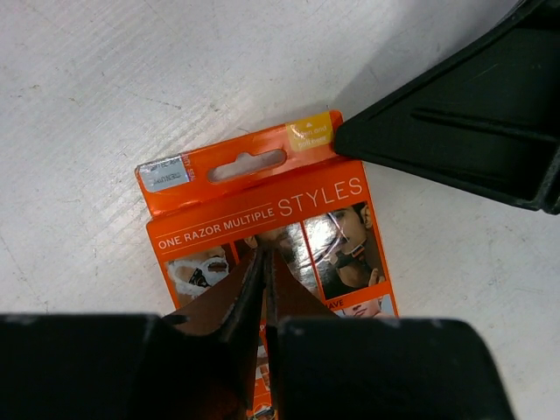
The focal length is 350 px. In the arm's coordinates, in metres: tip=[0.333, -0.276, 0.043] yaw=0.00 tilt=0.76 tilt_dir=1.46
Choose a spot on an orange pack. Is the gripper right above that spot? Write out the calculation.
Orange pack: pixel (304, 206)
Where the gripper would land: (263, 240)
Offset right in the picture: about 0.017 m
Offset up in the picture: about 0.021 m
Picture right, in the arm's axes = (cos(yaw), sin(yaw)) = (cos(0.00), sin(0.00)) = (1.000, 0.000)
Picture up, in the arm's axes = (-sin(yaw), cos(yaw)) = (0.000, 1.000)
Move = offset right * picture right + offset up * picture up = 0.017 * (1.000, 0.000) + 0.021 * (0.000, 1.000) = (0.017, 0.021) m
Goal = tip + move = (0.333, -0.276) + (0.017, 0.021) = (0.350, -0.255) m
Distance to move = sqrt(0.017^2 + 0.021^2) = 0.027 m
Lined up (within 0.02 m)? 0.027 >= 0.02, so no
